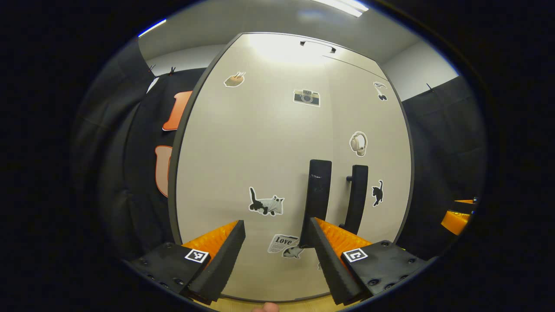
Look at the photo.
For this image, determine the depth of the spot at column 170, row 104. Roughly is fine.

70 cm

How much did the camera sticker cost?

The photo can't tell me that.

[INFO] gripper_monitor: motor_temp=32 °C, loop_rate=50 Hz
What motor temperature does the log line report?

32 °C

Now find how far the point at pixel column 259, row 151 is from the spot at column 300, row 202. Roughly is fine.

11 cm

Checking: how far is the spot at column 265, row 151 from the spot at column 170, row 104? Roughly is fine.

98 cm

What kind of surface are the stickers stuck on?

A pale, flat panel with dark handles

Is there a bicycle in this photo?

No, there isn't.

